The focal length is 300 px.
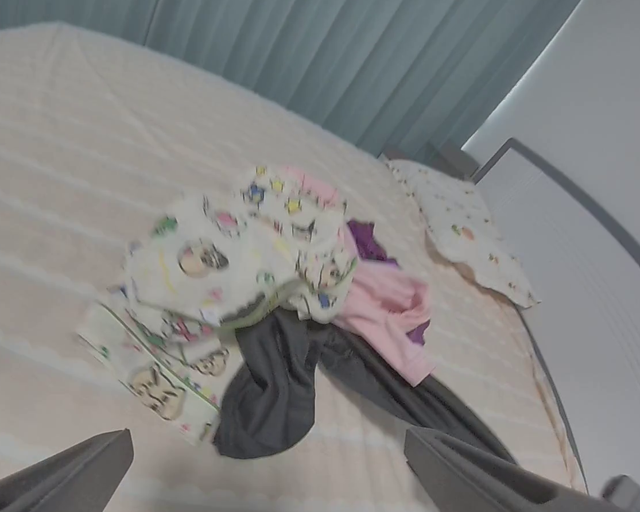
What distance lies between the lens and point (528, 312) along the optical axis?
88.5 centimetres

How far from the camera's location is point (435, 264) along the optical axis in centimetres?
77.1

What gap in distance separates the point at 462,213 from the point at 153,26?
158.1 cm

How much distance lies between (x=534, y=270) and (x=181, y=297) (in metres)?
1.108

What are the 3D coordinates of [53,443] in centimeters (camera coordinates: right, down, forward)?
(-18.5, 13.1, 13.1)

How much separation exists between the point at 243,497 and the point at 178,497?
54mm

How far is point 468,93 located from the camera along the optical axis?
1.452m

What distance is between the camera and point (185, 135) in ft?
1.776

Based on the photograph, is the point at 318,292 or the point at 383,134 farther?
the point at 383,134

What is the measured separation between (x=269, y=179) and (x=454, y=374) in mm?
445

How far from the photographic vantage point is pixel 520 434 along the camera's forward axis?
48.9cm

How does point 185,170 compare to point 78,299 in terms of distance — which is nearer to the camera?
point 78,299

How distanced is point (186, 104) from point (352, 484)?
2.707 ft

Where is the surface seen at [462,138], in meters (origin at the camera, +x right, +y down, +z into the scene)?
(0.821, -0.668, 1.612)

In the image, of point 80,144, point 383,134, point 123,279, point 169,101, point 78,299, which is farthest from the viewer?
point 383,134

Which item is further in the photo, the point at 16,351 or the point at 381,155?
the point at 381,155

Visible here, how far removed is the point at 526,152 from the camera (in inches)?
45.61

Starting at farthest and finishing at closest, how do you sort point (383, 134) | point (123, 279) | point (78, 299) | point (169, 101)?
1. point (383, 134)
2. point (169, 101)
3. point (123, 279)
4. point (78, 299)

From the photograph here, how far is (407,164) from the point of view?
1235mm

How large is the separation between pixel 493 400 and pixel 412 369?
378mm

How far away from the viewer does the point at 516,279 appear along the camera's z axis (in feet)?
2.937

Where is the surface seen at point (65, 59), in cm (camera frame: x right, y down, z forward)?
(-64.7, -56.3, 54.5)

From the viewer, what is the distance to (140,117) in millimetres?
504
